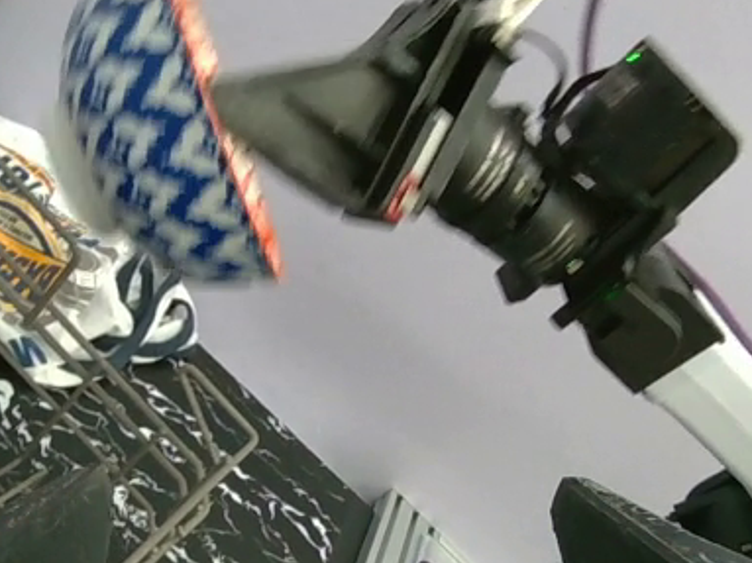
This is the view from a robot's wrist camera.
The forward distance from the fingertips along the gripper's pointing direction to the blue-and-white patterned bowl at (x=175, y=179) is 105 mm.
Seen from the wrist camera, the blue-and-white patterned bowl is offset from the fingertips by 47 mm left.
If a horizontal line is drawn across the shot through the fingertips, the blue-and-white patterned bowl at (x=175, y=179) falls above it.
